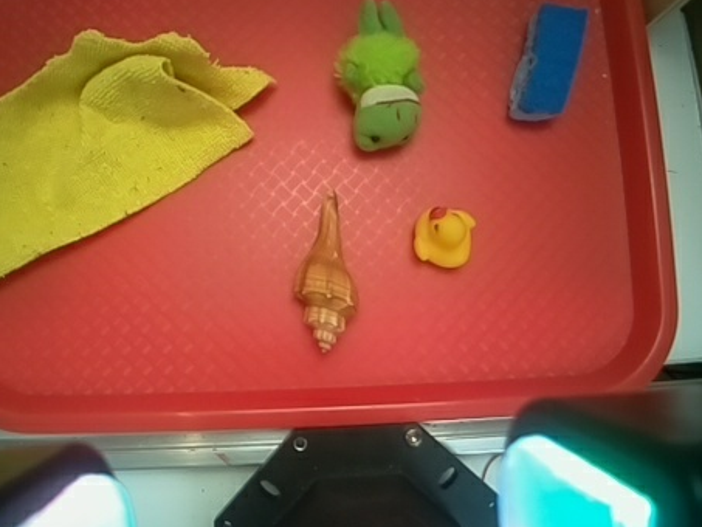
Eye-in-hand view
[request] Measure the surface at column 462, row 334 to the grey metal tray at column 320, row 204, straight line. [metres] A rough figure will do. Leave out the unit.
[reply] no grey metal tray in this image
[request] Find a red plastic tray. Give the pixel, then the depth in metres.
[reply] column 161, row 366, 0.27 m
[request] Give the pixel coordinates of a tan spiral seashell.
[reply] column 324, row 284
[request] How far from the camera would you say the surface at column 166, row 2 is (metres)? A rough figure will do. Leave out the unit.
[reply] 0.30
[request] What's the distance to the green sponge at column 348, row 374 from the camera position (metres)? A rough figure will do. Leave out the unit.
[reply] not found
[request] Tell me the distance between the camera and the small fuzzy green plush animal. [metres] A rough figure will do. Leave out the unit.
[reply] 0.27
